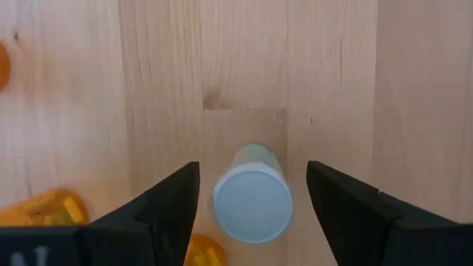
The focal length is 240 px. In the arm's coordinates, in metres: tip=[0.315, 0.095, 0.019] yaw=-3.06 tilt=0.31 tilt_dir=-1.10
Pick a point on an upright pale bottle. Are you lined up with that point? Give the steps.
Upright pale bottle: pixel (252, 199)
Spot straight below the gripper: (258, 172)
Offset right in the image ≈ -0.001 m
Offset up in the image ≈ 0.000 m
Image right, in the arm's axes = (cos(yaw), sin(yaw)) = (cos(-3.06), sin(-3.06)) = (-0.997, -0.082)
Image up, in the arm's axes = (-sin(yaw), cos(yaw)) = (0.082, -0.997)
Move = offset right * image right + offset up * image up = -0.001 * (-0.997, -0.082) + 0.000 * (0.082, -0.997) = (0.001, 0.000) m
Goal = tip + move = (0.315, 0.095) + (0.001, 0.000) = (0.316, 0.095) m
Distance to move = sqrt(0.001^2 + 0.000^2) = 0.001 m
Lined up (within 0.02 m)? 0.001 < 0.02, so yes
